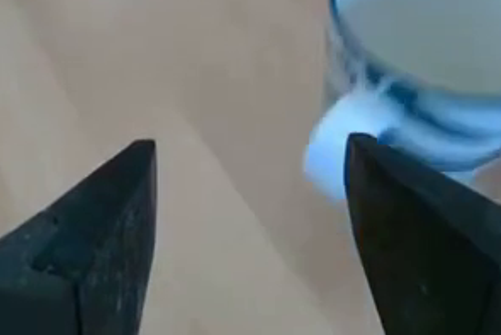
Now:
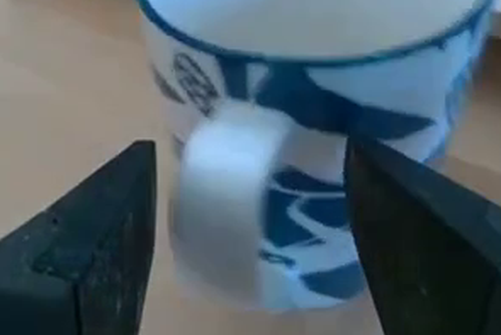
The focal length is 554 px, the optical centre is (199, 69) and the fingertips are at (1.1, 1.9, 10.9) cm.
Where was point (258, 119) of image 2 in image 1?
[378, 104]
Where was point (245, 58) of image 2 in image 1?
[381, 74]
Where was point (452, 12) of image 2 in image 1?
out of view
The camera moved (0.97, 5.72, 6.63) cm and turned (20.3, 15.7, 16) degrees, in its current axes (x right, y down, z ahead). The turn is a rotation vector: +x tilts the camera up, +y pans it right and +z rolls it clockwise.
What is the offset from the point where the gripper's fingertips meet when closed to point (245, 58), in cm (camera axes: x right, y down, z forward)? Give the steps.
Match in image 1: (381, 74)
Lens distortion: small
With the camera's turn undone = (381, 74) rotated by (-20.3, -15.7, -16) degrees = (251, 241)
Shift in y = 241 − 58 = 183 px
Pixels from centre = 241 − 69 = 172 px
Depth = (focal length × move down − pixels from centre × move ahead) ÷ shift = (554 × 5.72 − 172 × 6.63) ÷ 183 = (3168.88 − 1140.36) ÷ 183 = 2028.52 ÷ 183 = 11.1 cm
Right of the camera = (x − centre x) × depth ÷ focal length = (245 − 199) × 11.1 ÷ 554 = 0.9 cm
Down from the camera = (y − centre y) × depth ÷ focal length = (58 − 69) × 11.1 ÷ 554 = -0.2 cm
From the fingertips = (right, down, depth) − fingertips = (0.9, -0.2, 11.1) − (1.1, 1.9, 10.9) = (-0.2, -2.1, 0.2) cm
Between the fingers? no
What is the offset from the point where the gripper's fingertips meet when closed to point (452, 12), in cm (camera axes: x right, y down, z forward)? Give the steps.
Match in image 1: out of view, so can't triangulate
Depth ≈ 12.4 cm
Right of the camera = (x − centre x) × depth ÷ focal length = (452 − 199) × 12.4 ÷ 554 = 5.7 cm
Down from the camera = (y − centre y) × depth ÷ focal length = (12 − 69) × 12.4 ÷ 554 = -1.3 cm
From the fingertips = (right, down, depth) − fingertips = (5.7, -1.3, 12.4) − (1.1, 1.9, 10.9) = (4.6, -3.2, 1.5) cm
Between the fingers? no
